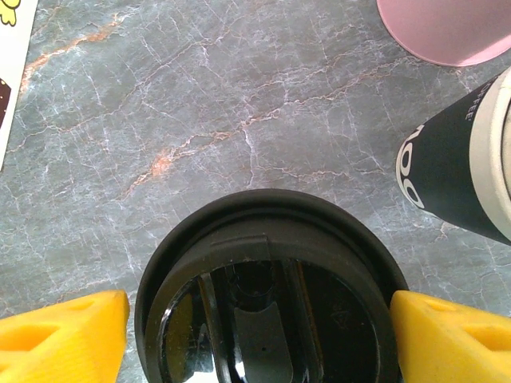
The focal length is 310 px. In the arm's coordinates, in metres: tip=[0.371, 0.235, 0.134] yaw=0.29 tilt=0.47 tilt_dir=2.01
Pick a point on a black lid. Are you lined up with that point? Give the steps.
Black lid: pixel (267, 294)
Spot straight below the gripper: (260, 306)
Error right in the picture: about 0.002 m
Error up in the picture: about 0.005 m
Picture right, in the arm's axes = (cos(yaw), sin(yaw)) = (cos(0.29), sin(0.29)) = (0.958, 0.286)
Picture up, in the arm's axes = (-sin(yaw), cos(yaw)) = (-0.286, 0.958)
Move = error right * picture right + error up * picture up = 0.002 * (0.958, 0.286) + 0.005 * (-0.286, 0.958) = (0.000, 0.005) m
New position = tip + move = (0.371, 0.235) + (0.000, 0.005) = (0.371, 0.240) m
Distance to move = sqrt(0.000^2 + 0.005^2) = 0.005 m
Lined up (within 0.02 m)? 0.005 < 0.02, so yes
